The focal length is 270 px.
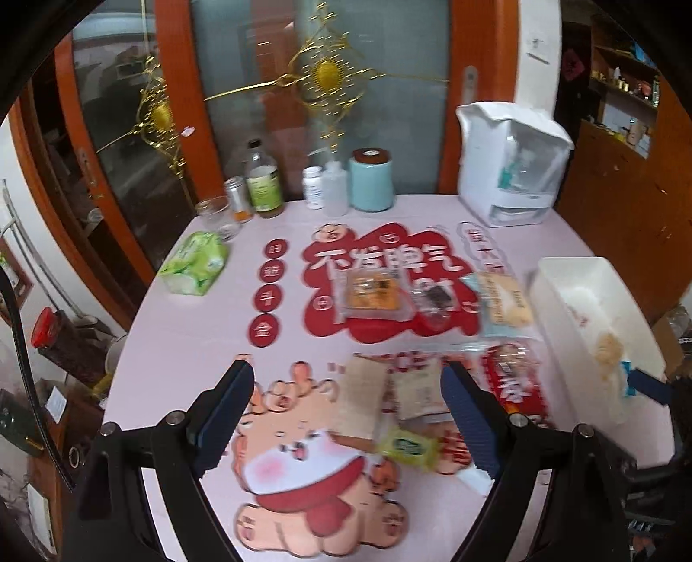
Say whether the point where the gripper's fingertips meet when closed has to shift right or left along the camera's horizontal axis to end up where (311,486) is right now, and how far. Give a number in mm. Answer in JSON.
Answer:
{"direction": "left", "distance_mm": 39}

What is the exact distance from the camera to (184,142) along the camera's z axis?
1.681ft

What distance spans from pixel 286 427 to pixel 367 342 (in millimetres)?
171

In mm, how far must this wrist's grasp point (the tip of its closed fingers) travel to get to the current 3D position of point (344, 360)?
249

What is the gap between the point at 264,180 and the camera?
21.58 inches

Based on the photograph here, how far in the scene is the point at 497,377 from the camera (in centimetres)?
33.3

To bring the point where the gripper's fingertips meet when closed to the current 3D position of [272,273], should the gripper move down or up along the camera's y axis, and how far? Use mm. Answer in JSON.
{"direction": "up", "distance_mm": 72}

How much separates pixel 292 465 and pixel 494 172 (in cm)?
63.7

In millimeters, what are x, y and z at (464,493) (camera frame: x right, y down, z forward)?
(148, 246, 232)

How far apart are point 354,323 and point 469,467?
27.2 cm

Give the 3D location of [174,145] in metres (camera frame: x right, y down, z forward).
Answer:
(-0.471, -0.410, 0.542)

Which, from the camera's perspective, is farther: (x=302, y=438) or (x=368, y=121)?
(x=368, y=121)

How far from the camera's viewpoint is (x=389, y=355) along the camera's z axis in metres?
0.374

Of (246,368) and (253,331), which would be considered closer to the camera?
(246,368)

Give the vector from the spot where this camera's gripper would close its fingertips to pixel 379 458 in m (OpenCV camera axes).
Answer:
(0.044, 0.166, 0.148)

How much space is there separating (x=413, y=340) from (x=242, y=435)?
280 mm

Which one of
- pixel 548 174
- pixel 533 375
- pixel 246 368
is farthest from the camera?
pixel 548 174

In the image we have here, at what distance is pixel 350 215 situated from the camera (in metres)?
0.614

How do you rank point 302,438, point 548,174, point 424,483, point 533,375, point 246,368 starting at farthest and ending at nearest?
point 548,174
point 533,375
point 302,438
point 424,483
point 246,368

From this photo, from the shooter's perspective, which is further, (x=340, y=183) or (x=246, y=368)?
(x=340, y=183)

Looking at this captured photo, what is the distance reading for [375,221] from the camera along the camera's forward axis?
23.42 inches

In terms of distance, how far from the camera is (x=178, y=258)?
17.69 inches

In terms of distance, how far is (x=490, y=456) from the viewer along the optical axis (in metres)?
0.061

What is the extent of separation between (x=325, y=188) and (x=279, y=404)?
0.457 meters

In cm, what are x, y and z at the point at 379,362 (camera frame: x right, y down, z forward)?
(5.1, 9.8, 36.8)

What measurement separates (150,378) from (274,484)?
0.910ft

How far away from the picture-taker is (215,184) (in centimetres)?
61.6
